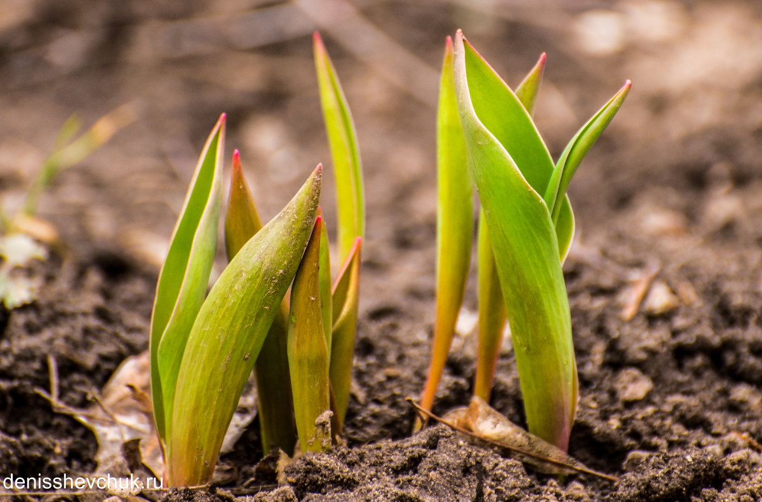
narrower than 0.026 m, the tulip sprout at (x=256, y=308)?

No.

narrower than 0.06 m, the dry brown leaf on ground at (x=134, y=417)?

Yes.

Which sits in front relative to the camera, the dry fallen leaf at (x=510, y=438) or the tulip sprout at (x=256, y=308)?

The tulip sprout.

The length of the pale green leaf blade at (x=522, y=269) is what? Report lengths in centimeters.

About 8.6 cm.

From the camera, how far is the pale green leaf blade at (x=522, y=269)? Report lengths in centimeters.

About 16.5 cm.

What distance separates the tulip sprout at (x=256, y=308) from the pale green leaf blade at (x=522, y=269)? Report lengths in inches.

About 2.1 in.

